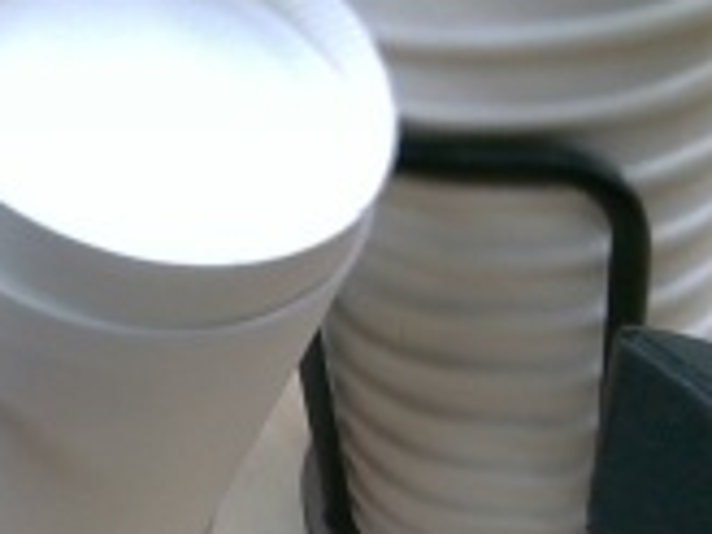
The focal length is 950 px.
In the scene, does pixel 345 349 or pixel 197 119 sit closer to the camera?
pixel 197 119

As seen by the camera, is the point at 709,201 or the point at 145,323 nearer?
the point at 145,323

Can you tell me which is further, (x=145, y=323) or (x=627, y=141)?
(x=627, y=141)

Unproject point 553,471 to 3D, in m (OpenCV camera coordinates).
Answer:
(0.038, 0.041, 0.202)

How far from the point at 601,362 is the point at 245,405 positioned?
0.09 meters

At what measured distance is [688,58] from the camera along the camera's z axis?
0.16 m

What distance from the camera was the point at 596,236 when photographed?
0.565ft

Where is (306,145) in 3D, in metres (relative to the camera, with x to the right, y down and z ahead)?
(-0.006, -0.014, 0.112)

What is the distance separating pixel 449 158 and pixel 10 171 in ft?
0.28

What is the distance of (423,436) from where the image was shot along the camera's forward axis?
203 mm

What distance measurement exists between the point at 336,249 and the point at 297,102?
0.02 meters

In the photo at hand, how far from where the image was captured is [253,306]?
0.10 meters

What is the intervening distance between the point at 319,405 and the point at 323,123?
0.393 ft

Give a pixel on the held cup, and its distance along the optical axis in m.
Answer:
[93,297], 0.091 m

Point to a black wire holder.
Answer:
(527, 362)

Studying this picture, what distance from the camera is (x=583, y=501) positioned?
208mm

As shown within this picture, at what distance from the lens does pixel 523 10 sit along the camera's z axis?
0.15 meters

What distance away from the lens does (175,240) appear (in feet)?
0.31

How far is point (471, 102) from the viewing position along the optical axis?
15.9cm
